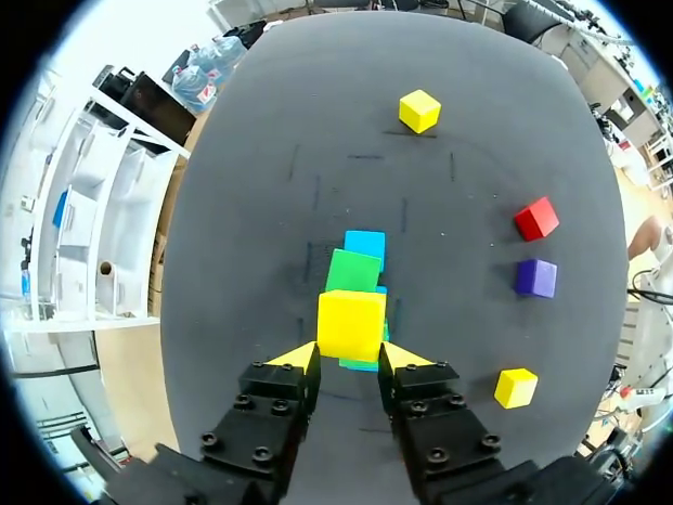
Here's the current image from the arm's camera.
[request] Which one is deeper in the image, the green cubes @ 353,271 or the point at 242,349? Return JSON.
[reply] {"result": "point at 242,349"}
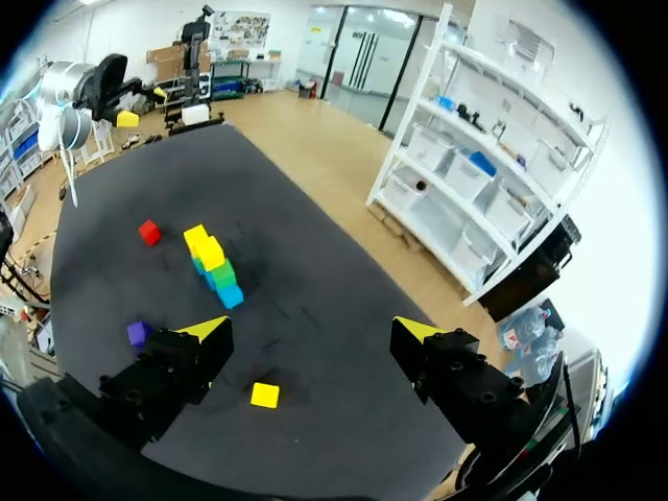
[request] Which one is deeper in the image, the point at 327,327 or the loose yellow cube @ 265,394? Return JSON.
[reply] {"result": "point at 327,327"}
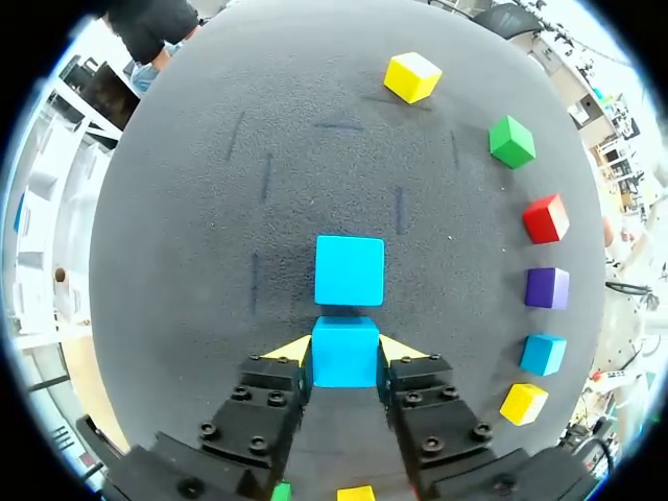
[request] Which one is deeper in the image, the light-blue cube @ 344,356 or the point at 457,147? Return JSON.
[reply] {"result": "point at 457,147"}
